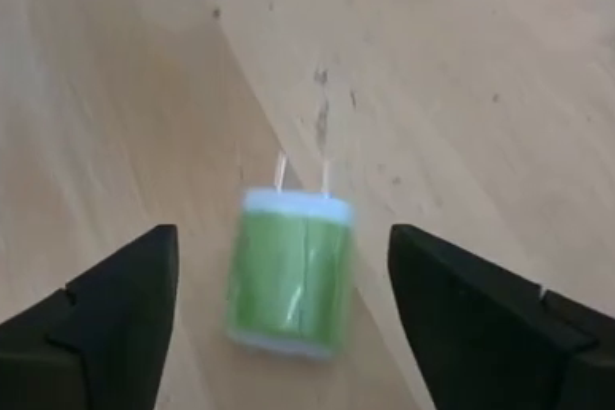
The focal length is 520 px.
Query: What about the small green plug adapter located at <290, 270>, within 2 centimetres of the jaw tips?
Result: yes
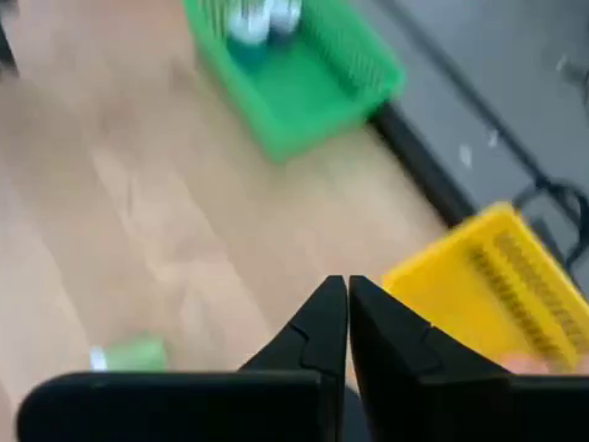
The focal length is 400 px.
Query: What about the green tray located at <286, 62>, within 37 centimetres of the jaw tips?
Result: yes
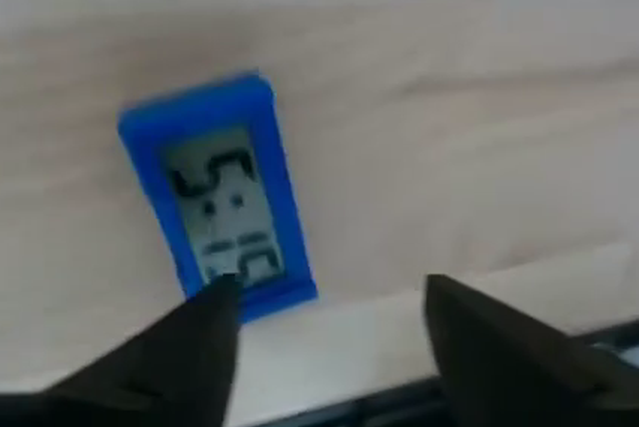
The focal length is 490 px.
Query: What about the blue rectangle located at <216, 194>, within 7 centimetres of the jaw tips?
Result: yes
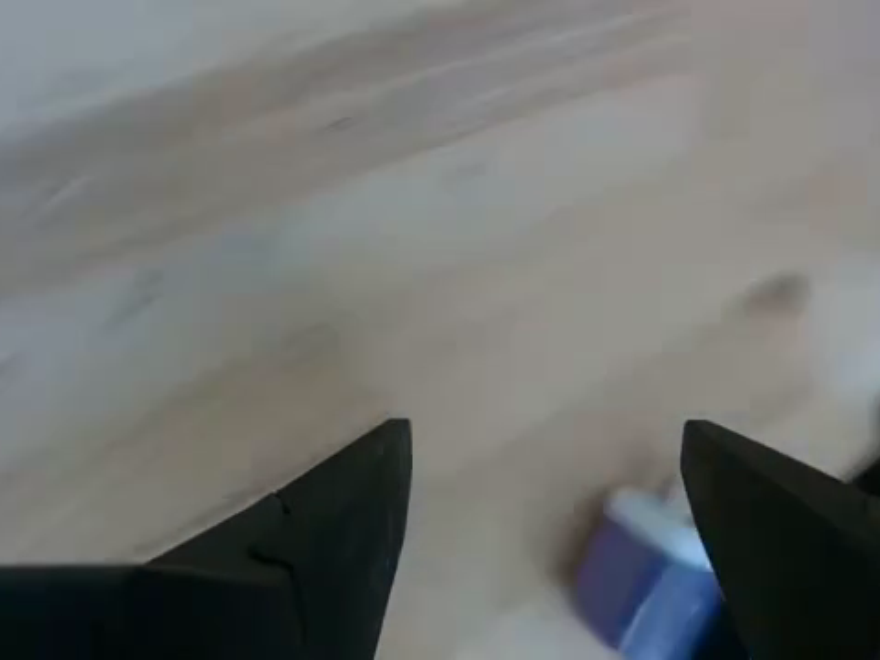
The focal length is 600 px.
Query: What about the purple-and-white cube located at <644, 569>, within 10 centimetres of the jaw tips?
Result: yes
